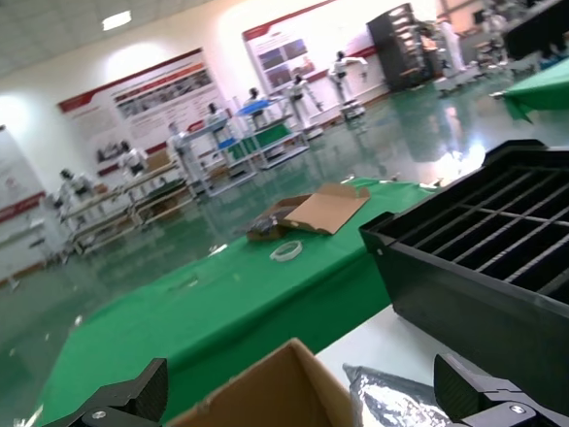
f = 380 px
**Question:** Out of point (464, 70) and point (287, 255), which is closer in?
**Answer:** Point (287, 255).

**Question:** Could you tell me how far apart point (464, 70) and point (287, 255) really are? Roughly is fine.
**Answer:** Roughly 19 feet.

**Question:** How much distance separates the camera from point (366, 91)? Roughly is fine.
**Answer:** Roughly 27 feet.

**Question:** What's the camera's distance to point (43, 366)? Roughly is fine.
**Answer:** Roughly 11 feet.

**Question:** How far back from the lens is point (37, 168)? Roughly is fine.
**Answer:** Roughly 23 feet.

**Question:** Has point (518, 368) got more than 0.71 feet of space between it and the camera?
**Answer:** Yes.

